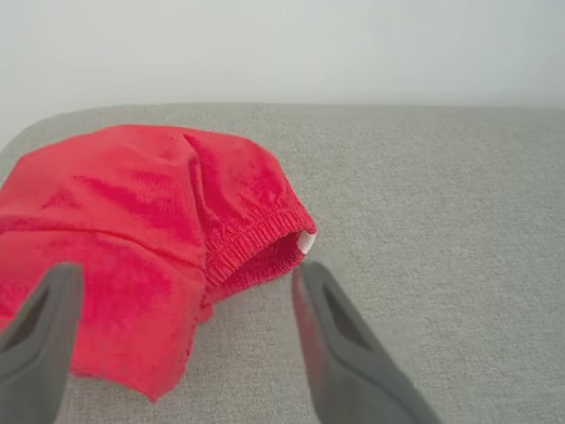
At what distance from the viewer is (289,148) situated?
14.79 inches

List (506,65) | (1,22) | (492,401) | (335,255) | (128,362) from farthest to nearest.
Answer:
(506,65) → (1,22) → (335,255) → (492,401) → (128,362)

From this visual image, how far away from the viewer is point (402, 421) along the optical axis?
0.242 ft

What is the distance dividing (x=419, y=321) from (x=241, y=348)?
0.095m

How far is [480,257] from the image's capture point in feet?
1.055

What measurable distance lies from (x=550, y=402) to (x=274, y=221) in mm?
158

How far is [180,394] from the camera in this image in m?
0.237

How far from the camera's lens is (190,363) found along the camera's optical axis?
0.249 metres

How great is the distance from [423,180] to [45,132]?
0.271m

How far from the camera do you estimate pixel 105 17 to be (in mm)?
450

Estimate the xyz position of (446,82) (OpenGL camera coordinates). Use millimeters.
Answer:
(152, 121, -541)

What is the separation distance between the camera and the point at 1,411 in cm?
6.8

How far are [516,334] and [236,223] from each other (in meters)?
0.161

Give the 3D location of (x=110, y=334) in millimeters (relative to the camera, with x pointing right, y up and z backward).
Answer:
(-61, -43, -179)

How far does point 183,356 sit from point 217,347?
0.072 m

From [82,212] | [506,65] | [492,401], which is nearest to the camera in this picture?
[82,212]

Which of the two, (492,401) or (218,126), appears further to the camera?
(218,126)

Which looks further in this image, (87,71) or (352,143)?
(87,71)

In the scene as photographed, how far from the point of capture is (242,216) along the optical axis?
0.759ft

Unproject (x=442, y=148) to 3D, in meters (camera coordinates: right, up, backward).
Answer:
(0.110, 0.044, -0.395)

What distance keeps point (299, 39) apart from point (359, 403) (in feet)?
1.479

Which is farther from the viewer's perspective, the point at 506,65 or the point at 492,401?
the point at 506,65

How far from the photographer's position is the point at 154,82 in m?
0.499
